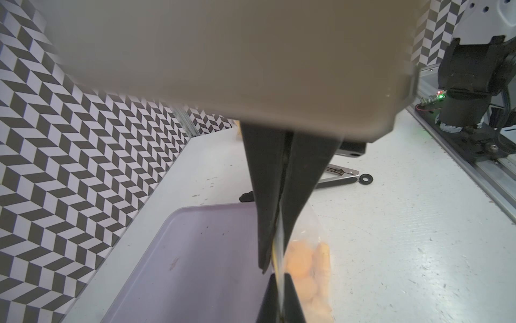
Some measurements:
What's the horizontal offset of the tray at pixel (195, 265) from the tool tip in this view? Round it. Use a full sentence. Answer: The TCP must translate sideways to align with the tray at pixel (195, 265), by 13 cm to the left.
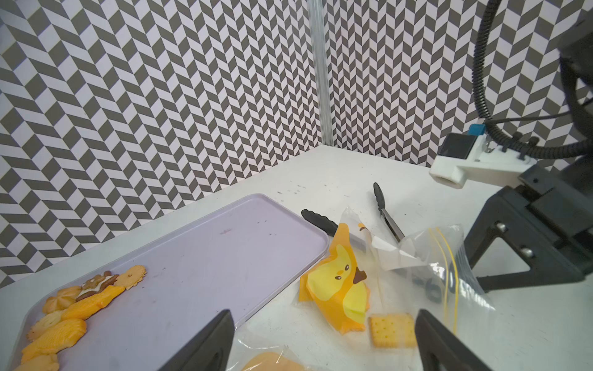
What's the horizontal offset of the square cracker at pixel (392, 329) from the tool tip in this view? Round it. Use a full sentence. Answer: The TCP must translate sideways to align with the square cracker at pixel (392, 329), by 9 cm to the right.
